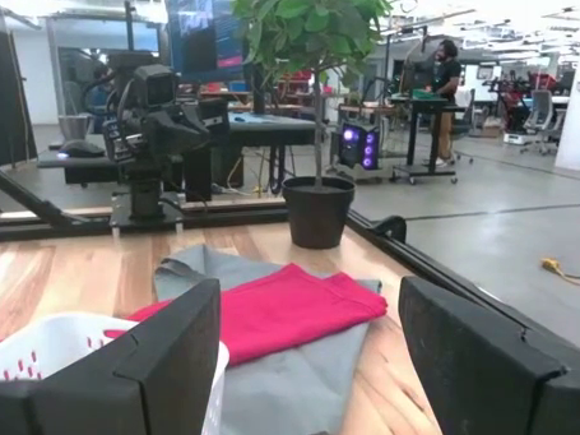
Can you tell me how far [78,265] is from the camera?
22.83 inches

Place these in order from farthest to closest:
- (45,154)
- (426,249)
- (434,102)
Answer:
(434,102) → (426,249) → (45,154)

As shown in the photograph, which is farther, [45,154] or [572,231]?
[572,231]

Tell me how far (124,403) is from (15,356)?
0.27 m

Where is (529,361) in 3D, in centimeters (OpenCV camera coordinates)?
(3.6, 2.2, 6.4)

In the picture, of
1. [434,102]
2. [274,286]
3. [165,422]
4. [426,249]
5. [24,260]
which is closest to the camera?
[165,422]

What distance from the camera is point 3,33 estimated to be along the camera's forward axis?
3.90 m

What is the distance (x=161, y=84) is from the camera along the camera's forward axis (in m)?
0.56

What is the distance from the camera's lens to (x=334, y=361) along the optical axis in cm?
38.8

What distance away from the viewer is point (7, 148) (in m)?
3.88

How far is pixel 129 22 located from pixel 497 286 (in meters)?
3.94

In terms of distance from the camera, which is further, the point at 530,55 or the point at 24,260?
the point at 530,55

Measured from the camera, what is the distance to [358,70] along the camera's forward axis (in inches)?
23.59

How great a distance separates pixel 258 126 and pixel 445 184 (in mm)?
4202

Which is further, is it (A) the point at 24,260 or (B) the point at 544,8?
(B) the point at 544,8

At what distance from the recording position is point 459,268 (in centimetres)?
273.5

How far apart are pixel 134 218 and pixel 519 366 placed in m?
0.72

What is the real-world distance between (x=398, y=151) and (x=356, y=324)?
533.4cm

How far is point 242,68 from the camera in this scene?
1.01 meters

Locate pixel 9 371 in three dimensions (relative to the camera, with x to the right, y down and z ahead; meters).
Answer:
(-0.183, 0.101, 0.259)

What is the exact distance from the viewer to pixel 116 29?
13.442 ft

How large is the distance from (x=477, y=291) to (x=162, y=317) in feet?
1.65

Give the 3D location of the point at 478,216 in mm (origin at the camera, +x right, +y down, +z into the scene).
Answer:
(1698, -10, 3805)
